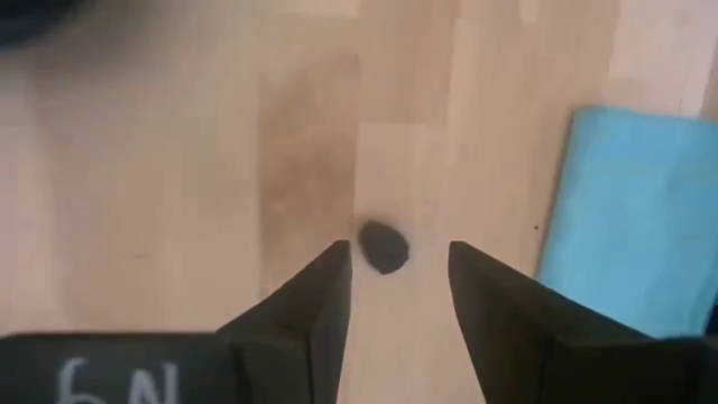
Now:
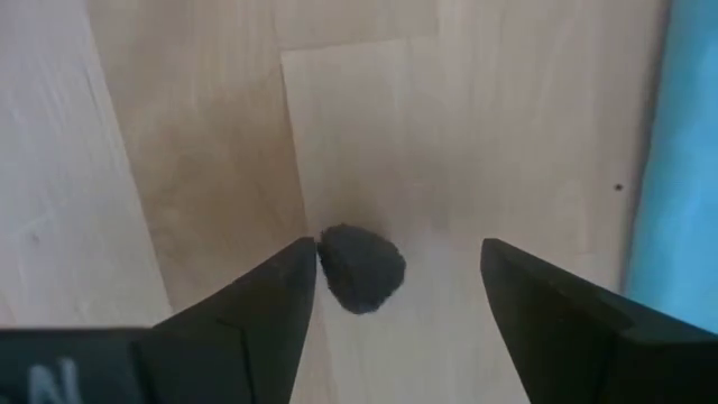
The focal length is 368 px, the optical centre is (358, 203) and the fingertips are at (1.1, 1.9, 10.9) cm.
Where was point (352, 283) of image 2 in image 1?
[381, 255]
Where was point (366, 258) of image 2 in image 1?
[390, 242]
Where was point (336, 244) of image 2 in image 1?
[370, 231]
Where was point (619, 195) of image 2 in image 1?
[536, 232]
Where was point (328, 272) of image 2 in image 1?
[363, 246]
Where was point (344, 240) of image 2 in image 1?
[375, 230]
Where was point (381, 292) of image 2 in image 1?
[394, 264]
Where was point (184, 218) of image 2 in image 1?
[284, 208]
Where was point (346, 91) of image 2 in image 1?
[390, 150]
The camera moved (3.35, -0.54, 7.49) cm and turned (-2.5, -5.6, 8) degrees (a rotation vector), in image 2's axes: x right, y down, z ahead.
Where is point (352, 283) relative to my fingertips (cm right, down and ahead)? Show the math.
Match in image 1: (381, 255)
Lens distortion: small
With the camera's turn undone = (381, 255) rotated by (2.5, 5.6, -8) degrees = (423, 233)
Disparity in x = 423 − 352 = 71 px
Pixels from centre = 423 − 358 = 65 px
Depth = (focal length × move right − pixels from centre × move ahead) ÷ disparity = (368 × 3.35 − 65 × 7.49) ÷ 71 = (1232.8 − 486.85) ÷ 71 = 745.95 ÷ 71 = 10.5 cm
Right of the camera = (x − centre x) × depth ÷ focal length = (352 − 358) × 10.5 ÷ 368 = -0.2 cm
Down from the camera = (y − centre y) × depth ÷ focal length = (283 − 203) × 10.5 ÷ 368 = 2.3 cm
From the fingertips = (right, down, depth) − fingertips = (-0.2, 2.3, 10.5) − (1.1, 1.9, 10.9) = (-1.3, 0.4, -0.4) cm
Between the fingers? yes
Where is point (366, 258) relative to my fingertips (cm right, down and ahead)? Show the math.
Match in image 1: (390, 242)
Lens distortion: small
With the camera's turn undone = (390, 242) rotated by (2.5, 5.6, -8) degrees = (430, 219)
Disparity in x = 430 − 366 = 64 px
Pixels from centre = 430 − 358 = 72 px
Depth = (focal length × move right − pixels from centre × move ahead) ÷ disparity = (368 × 3.35 − 72 × 7.49) ÷ 64 = (1232.8 − 539.28) ÷ 64 = 693.52 ÷ 64 = 10.8 cm
Right of the camera = (x − centre x) × depth ÷ focal length = (366 − 358) × 10.8 ÷ 368 = 0.2 cm
Down from the camera = (y − centre y) × depth ÷ focal length = (258 − 203) × 10.8 ÷ 368 = 1.6 cm
From the fingertips = (right, down, depth) − fingertips = (0.2, 1.6, 10.8) − (1.1, 1.9, 10.9) = (-0.9, -0.3, -0.1) cm
Between the fingers? yes
